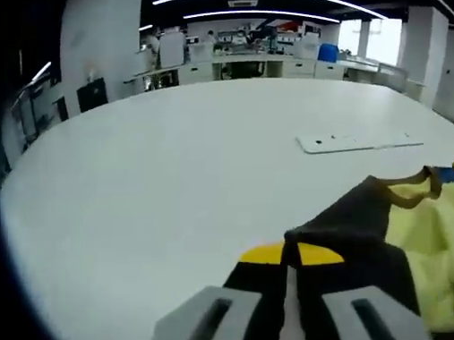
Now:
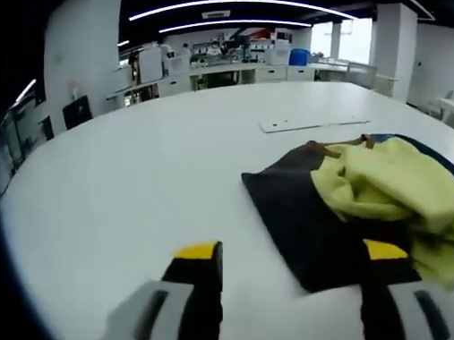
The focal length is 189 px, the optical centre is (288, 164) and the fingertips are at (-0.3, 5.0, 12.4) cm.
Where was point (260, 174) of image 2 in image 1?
[313, 235]
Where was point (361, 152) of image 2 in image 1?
[449, 215]
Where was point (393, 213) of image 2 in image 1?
out of view
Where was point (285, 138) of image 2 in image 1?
[332, 160]
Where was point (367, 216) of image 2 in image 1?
out of view
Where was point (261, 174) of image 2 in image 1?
[315, 236]
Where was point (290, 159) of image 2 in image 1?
[348, 210]
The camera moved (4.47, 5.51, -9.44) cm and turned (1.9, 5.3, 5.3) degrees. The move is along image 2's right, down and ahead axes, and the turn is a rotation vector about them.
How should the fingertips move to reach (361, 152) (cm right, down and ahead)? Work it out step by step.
In image 1: (449, 215)
Lens distortion: too large to triangulate
Depth by eye ≈ 20.7 cm
Right of the camera ≈ 8.4 cm
Down from the camera ≈ -1.4 cm
Offset = (right, down, depth) - fingertips = (8.4, -1.4, 20.7) - (-0.3, 5.0, 12.4) = (8.7, -6.4, 8.3) cm
Between the fingers? no
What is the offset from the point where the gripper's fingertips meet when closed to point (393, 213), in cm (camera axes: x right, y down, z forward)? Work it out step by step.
In image 1: out of view, so can't triangulate
Depth by eye ≈ 14.3 cm
Right of the camera ≈ 9.2 cm
Down from the camera ≈ 4.3 cm
Offset = (right, down, depth) - fingertips = (9.2, 4.3, 14.3) - (-0.3, 5.0, 12.4) = (9.5, -0.7, 1.9) cm
Between the fingers? no
